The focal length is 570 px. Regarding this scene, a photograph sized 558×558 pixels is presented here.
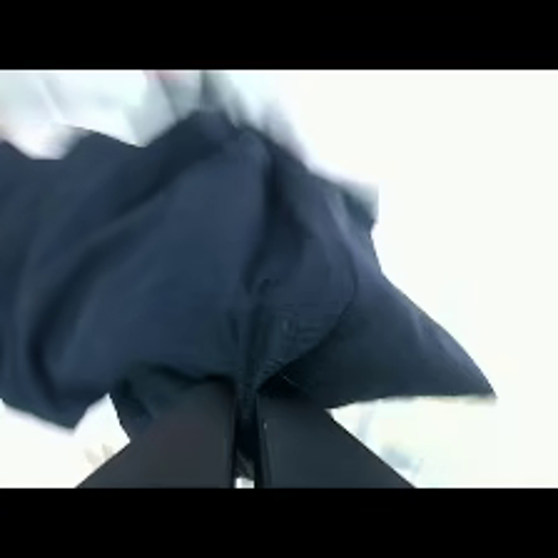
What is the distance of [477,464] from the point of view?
1.177 ft

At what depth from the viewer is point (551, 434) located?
345 millimetres

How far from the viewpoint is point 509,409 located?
35.7 centimetres

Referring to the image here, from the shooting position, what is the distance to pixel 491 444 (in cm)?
35.7

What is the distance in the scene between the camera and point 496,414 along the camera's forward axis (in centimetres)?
35.9

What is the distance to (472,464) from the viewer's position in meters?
0.360
